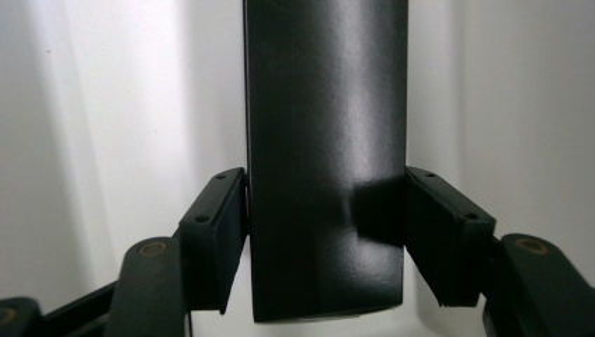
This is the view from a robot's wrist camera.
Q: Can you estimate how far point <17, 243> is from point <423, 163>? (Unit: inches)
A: 7.6 in
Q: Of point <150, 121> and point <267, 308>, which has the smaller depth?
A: Point <267, 308>
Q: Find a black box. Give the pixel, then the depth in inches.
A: <326, 153>, 3.3 in
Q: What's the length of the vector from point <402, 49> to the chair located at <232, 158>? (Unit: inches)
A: I don't see a chair.
